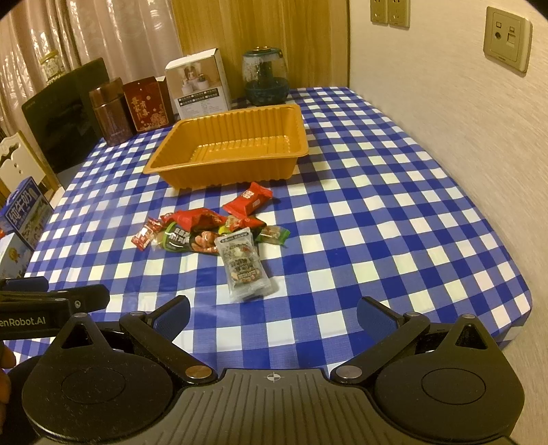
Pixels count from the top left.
Is the spot at (128, 72) further away from the camera than the spot at (439, 408)? (yes/no)
Answer:
Yes
Compared with the spot at (137, 274), is the spot at (363, 84) farther from the camera? (yes/no)
Answer:
Yes
So how far is the spot at (137, 274) from the spot at (131, 239)?
Answer:
Straight line: 7.9 cm.
Depth check: is the spot at (268, 39) in front of the spot at (131, 239) from the camera's point of view? (yes/no)
Answer:
No
How far into the scene is the spot at (187, 212), counting from the camera?
Answer:
Its depth is about 33.8 cm.
Tell me the distance between the spot at (128, 72) and the spot at (268, 39).
Answer:
That's roughly 117.7 cm.
So how far is the spot at (187, 212) from the spot at (439, 408)?
Answer:
Close to 34.6 cm.
